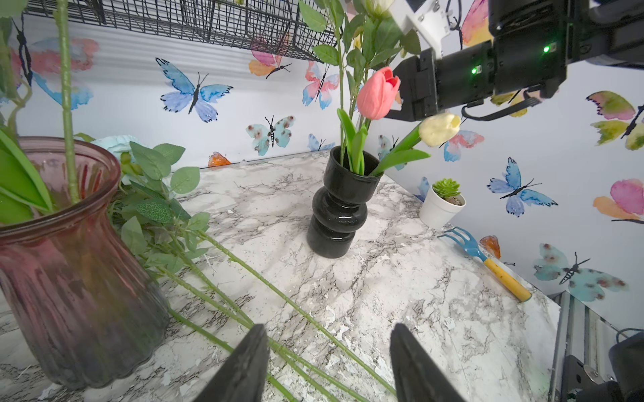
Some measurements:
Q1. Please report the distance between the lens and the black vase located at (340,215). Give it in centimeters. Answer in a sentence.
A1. Along the camera's viewing axis, the black vase located at (340,215) is 38.1 cm out.

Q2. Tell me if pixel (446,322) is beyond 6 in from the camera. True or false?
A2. True.

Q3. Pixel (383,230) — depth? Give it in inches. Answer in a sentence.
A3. Pixel (383,230) is at a depth of 21.4 in.

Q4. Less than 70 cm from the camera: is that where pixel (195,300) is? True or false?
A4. True.

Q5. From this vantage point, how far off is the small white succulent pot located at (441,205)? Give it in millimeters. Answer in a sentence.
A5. The distance between the lens and the small white succulent pot located at (441,205) is 562 mm.

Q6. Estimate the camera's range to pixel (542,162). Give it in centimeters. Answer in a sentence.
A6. Pixel (542,162) is at a depth of 53.8 cm.

